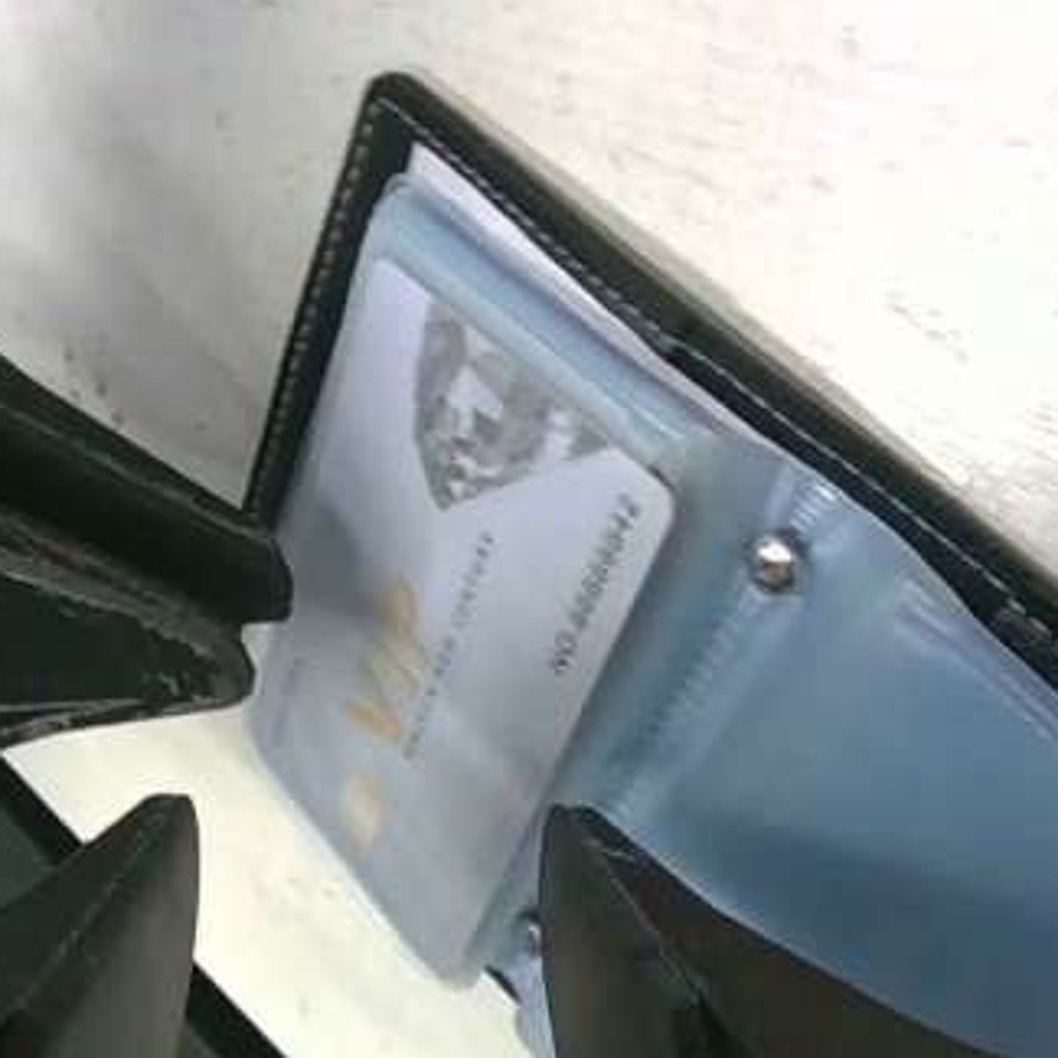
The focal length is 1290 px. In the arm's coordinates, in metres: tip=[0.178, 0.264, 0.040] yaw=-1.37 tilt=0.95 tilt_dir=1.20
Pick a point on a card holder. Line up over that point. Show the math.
Card holder: pixel (831, 742)
Where the gripper would land: (506, 765)
Error right in the picture ≈ 0.039 m
Error up in the picture ≈ 0.017 m
Picture right, in the arm's axes = (cos(yaw), sin(yaw)) = (cos(-1.37), sin(-1.37)) = (0.199, -0.980)
Picture up, in the arm's axes = (-sin(yaw), cos(yaw)) = (0.980, 0.199)
Move = error right · picture right + error up · picture up = 0.039 · (0.199, -0.980) + 0.017 · (0.980, 0.199) = (0.024, -0.035) m
New position = tip + move = (0.178, 0.264) + (0.024, -0.035) = (0.202, 0.229) m
Distance to move = √(0.024² + (-0.035)²) = 0.042 m
Lined up to begin with (within 0.02 m)? 0.042 ≥ 0.02, so no
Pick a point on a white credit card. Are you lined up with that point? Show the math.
White credit card: pixel (475, 540)
Where the gripper would land: (506, 765)
Error right in the picture ≈ -0.007 m
Error up in the picture ≈ 0.028 m
Picture right, in the arm's axes = (cos(yaw), sin(yaw)) = (cos(-1.37), sin(-1.37)) = (0.199, -0.980)
Picture up, in the arm's axes = (-sin(yaw), cos(yaw)) = (0.980, 0.199)
Move = error right · picture right + error up · picture up = -0.007 · (0.199, -0.980) + 0.028 · (0.980, 0.199) = (0.026, 0.012) m
New position = tip + move = (0.178, 0.264) + (0.026, 0.012) = (0.204, 0.276) m
Distance to move = √(0.026² + 0.012²) = 0.029 m
Lined up (within 0.02 m)? 0.029 ≥ 0.02, so no
